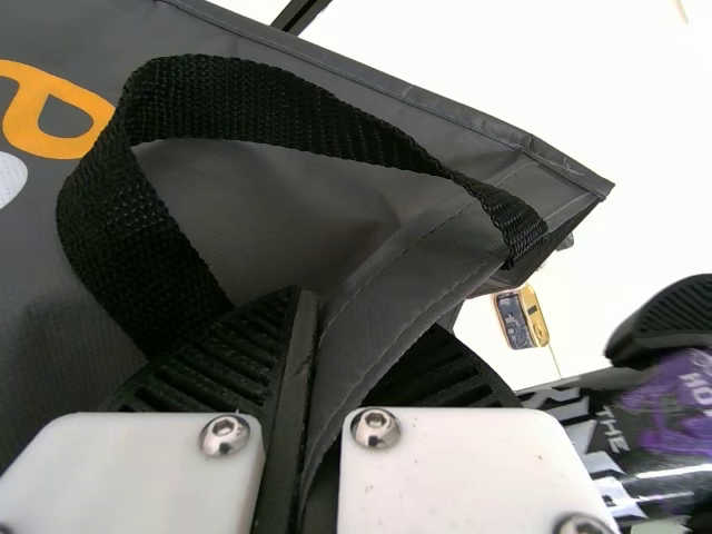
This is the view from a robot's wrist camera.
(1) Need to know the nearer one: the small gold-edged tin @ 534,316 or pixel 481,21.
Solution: pixel 481,21
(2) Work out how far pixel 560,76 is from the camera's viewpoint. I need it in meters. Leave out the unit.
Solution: 0.718
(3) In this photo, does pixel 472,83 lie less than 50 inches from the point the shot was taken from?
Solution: Yes
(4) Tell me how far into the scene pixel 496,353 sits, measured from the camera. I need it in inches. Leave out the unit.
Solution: 27.1
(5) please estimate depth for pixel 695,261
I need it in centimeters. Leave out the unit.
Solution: 65.9
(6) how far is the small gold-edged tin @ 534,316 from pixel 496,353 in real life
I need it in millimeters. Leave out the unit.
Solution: 113
